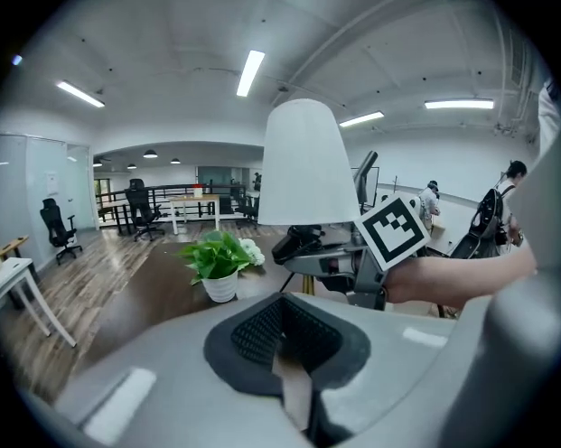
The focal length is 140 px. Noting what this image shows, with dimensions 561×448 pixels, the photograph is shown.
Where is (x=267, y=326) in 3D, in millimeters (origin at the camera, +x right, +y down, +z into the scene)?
(-9, 71, 81)

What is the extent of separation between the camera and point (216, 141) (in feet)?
9.829

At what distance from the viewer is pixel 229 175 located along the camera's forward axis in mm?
4072

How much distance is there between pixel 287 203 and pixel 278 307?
104 millimetres

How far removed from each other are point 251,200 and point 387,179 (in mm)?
3797

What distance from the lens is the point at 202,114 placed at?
8.439 feet

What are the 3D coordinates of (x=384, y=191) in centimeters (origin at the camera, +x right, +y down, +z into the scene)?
(290.6, -92.9, 324.3)

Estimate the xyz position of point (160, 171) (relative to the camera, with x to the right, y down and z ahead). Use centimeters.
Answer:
(-380.2, -169.0, 333.9)

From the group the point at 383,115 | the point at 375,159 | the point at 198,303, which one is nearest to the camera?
the point at 198,303

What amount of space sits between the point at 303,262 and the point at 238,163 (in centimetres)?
464.8

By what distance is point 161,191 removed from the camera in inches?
130.18

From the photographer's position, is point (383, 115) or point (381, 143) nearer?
point (383, 115)

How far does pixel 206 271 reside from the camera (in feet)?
0.837

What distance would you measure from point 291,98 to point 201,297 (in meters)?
4.019

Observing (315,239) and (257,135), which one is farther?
(257,135)

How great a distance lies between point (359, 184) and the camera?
0.504 meters

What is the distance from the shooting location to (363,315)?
0.064m

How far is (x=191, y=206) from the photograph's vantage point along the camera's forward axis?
10.792 ft

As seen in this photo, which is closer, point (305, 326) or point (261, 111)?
point (305, 326)

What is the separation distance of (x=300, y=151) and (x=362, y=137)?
16.303 ft

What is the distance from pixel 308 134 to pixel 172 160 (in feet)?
16.343

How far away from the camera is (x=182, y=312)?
26.6cm

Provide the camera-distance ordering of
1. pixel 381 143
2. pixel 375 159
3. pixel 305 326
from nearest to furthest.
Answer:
pixel 305 326 → pixel 375 159 → pixel 381 143
